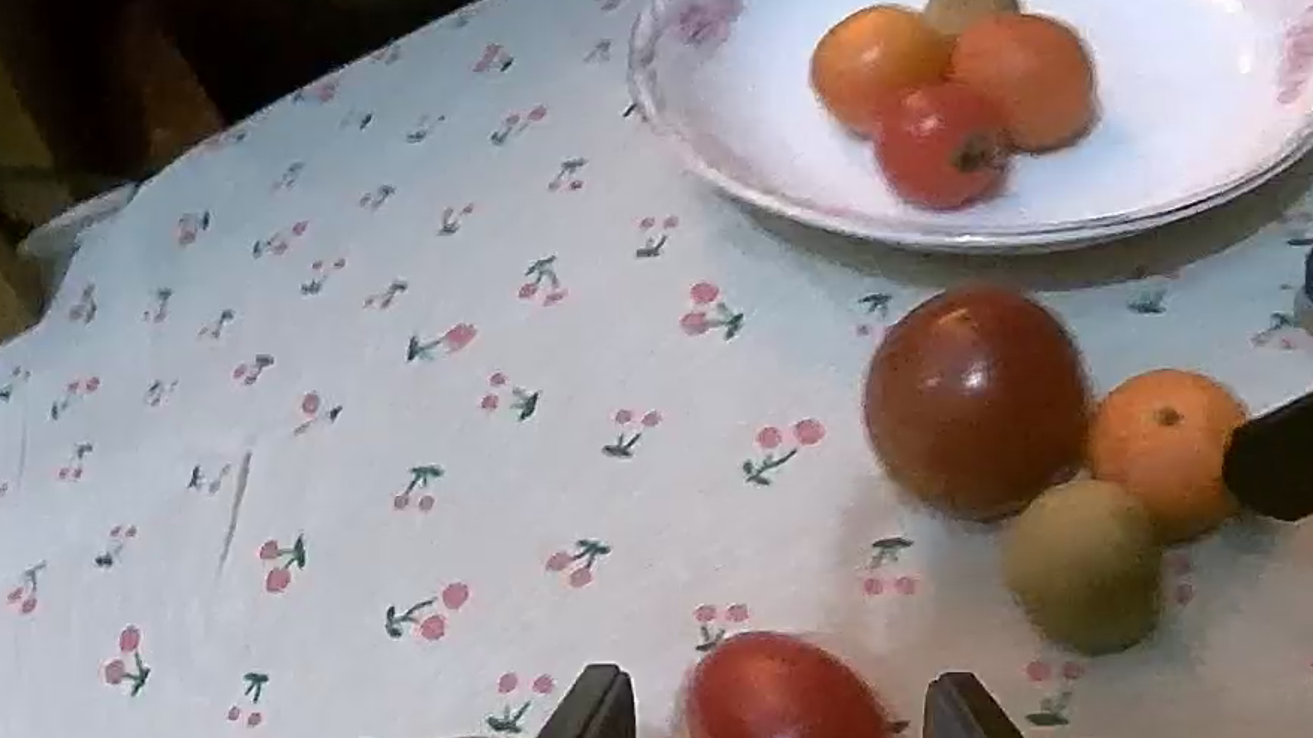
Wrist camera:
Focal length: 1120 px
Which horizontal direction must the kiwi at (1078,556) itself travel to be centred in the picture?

Left

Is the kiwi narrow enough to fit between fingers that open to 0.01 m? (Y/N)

N

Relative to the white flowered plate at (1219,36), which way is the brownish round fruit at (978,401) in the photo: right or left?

Left

